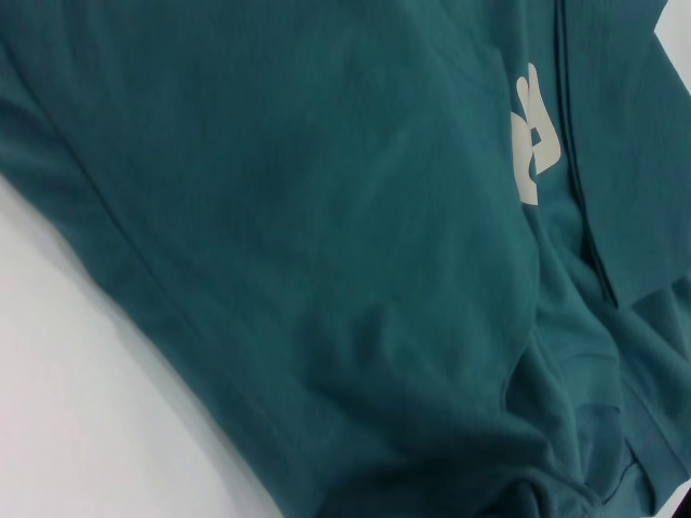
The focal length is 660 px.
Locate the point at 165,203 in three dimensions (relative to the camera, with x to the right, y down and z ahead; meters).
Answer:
(-0.043, -0.015, 0.166)

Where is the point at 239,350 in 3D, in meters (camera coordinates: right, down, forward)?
(-0.027, 0.023, 0.177)

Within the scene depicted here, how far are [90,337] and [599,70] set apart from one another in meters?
0.28

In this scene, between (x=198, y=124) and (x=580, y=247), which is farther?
(x=580, y=247)

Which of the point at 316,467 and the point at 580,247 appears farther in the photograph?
the point at 580,247

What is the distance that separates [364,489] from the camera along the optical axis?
0.20 metres

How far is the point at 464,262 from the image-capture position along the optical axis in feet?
0.72

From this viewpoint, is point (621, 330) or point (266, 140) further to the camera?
point (621, 330)

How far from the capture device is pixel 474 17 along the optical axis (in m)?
0.27

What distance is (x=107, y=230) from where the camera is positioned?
0.520ft

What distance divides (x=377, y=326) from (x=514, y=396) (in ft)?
0.22

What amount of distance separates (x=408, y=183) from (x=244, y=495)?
0.10m

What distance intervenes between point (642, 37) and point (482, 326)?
0.699 ft

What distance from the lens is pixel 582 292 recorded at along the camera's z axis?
29.6 cm

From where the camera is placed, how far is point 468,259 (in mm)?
219

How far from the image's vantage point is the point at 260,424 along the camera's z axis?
183 mm

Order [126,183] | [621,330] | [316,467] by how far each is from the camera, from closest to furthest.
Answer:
1. [126,183]
2. [316,467]
3. [621,330]

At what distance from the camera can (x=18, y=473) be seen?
146 mm

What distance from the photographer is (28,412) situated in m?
0.15

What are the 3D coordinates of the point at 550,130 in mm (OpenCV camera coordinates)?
(97, -61, 302)

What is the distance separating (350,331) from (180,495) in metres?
0.06

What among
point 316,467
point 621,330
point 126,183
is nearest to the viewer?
point 126,183

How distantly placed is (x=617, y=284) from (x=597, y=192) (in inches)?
1.78
